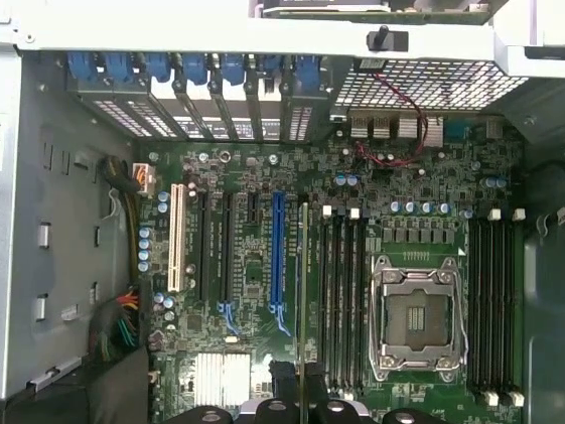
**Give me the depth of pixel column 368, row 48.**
About 7.4 in.

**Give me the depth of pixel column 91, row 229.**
About 10.3 in.

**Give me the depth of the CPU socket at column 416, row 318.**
About 12.7 in.

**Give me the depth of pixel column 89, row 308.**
About 10.1 in.

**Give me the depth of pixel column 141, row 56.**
About 8.6 in.

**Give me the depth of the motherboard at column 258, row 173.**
About 13.1 in.

